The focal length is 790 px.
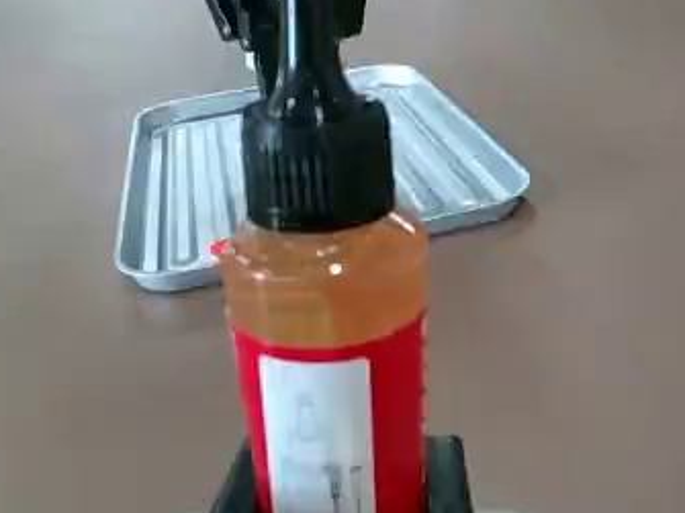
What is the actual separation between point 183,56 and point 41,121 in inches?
6.91

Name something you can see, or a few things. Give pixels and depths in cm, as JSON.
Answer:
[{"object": "tray", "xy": [174, 209], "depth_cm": 42.7}, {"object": "oil bottle", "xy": [326, 370], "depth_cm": 11.2}]

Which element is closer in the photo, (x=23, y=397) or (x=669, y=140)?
(x=23, y=397)

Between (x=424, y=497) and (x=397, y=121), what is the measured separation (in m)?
0.39

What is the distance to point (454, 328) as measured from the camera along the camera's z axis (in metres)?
0.30

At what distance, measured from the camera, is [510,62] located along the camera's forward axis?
594 mm

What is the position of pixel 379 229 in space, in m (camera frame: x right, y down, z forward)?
(0.005, -0.004, 0.112)

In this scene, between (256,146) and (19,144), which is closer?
(256,146)

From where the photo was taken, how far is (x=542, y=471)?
0.23 meters

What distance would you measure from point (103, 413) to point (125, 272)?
8.0 cm

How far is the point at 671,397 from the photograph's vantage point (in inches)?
9.90

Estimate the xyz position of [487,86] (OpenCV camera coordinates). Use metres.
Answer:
(0.104, -0.121, 0.551)

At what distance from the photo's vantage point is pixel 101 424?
0.29m

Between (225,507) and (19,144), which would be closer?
(225,507)

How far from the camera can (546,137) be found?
45.3 centimetres

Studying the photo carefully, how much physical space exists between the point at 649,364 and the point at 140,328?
0.20m

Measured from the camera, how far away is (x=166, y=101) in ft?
2.04

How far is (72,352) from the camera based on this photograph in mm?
327
